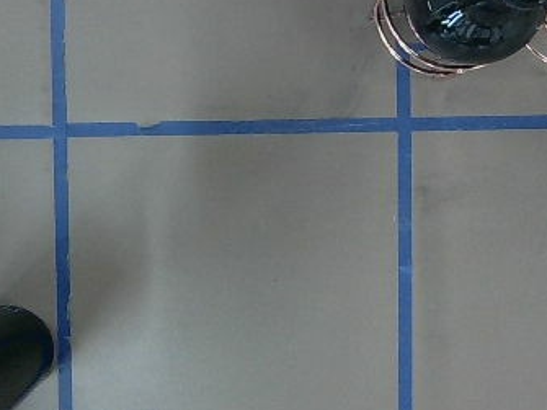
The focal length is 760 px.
How far is the spot at (294, 13) from where the picture was taken?
Answer: 527 mm.
What distance separates the spot at (200, 348) from the camera?
Answer: 558 mm.
Is it the spot at (90, 157) or the spot at (464, 56) that's farther from the camera?
Answer: The spot at (90, 157).
